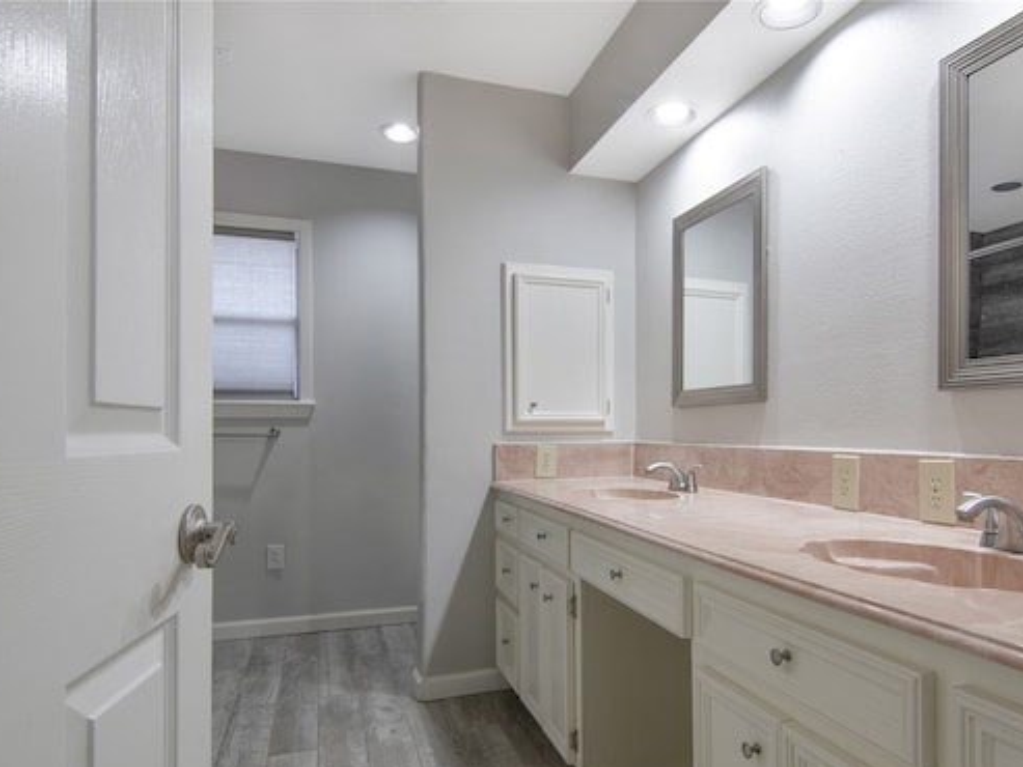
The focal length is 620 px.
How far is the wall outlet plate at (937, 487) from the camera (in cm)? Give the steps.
Opposite edges: (937, 458), (937, 524)
Real size ≈ 13.7 cm
Size in the image = 524 − 458 = 66 px
Depth = focal length × real size ÷ size in the image = 620 × 13.7 ÷ 66 = 128.7 cm
